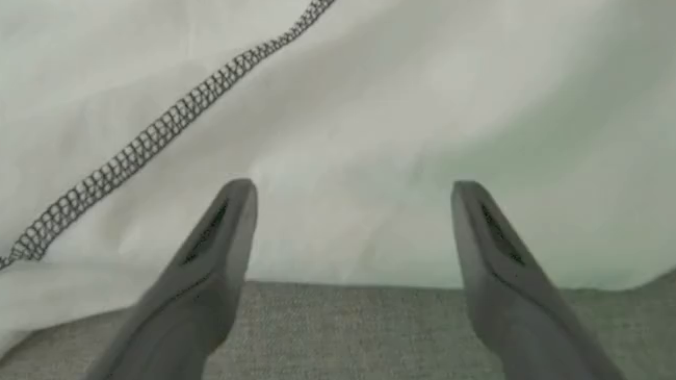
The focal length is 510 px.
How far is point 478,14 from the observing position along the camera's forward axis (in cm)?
14.4

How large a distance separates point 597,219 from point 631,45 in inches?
1.62

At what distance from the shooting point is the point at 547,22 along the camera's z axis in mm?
119

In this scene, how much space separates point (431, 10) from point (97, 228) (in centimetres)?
11.2

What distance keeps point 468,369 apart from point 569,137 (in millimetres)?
59

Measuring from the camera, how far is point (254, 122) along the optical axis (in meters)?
0.147

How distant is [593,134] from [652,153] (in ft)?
0.047

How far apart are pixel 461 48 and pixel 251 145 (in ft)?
0.217

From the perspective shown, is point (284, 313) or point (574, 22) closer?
point (574, 22)

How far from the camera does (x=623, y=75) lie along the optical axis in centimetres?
11.4

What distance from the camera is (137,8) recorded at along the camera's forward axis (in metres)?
0.193

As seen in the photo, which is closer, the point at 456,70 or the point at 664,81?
the point at 664,81

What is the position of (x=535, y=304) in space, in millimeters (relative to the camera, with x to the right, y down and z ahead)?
(29, 17, 78)

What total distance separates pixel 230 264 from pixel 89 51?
147 millimetres

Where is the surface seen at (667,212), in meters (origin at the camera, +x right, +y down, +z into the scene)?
(0.077, 0.005, 0.118)

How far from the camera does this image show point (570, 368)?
69 millimetres

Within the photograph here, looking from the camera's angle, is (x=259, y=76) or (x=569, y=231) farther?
(x=259, y=76)

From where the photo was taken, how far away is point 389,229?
0.424ft

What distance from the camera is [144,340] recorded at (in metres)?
0.073

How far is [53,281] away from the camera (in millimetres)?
155

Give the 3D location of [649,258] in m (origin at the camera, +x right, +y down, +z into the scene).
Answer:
(0.072, 0.016, 0.118)
